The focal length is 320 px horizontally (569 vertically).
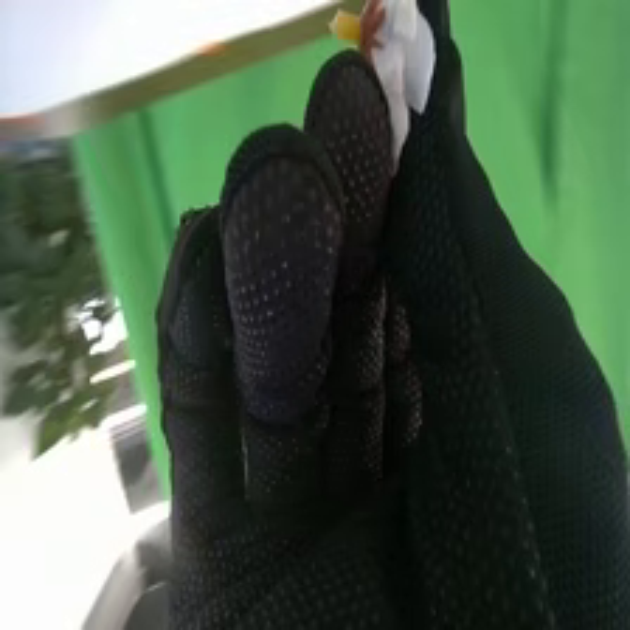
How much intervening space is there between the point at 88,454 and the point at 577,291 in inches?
142.30

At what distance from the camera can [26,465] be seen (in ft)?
7.80

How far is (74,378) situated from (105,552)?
1106 millimetres

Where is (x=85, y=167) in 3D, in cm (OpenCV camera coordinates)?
(-79.3, -28.0, 107.5)

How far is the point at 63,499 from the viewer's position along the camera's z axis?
2615 mm

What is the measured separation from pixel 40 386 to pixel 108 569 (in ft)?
4.03

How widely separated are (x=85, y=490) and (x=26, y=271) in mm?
1206

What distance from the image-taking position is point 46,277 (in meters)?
2.30

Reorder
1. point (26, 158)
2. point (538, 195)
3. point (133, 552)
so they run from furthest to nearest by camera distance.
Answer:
1. point (133, 552)
2. point (26, 158)
3. point (538, 195)

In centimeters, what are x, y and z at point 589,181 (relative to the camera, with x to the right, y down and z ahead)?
(93.2, -25.4, 108.2)

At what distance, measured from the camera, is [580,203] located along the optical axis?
3.593ft

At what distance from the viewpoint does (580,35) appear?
3.296 ft

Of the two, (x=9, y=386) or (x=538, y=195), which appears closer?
(x=538, y=195)

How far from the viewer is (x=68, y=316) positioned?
8.057ft

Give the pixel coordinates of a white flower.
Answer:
(409, 60)

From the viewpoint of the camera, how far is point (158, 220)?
1144mm

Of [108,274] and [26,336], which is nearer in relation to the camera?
[108,274]

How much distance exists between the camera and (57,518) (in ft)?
8.38
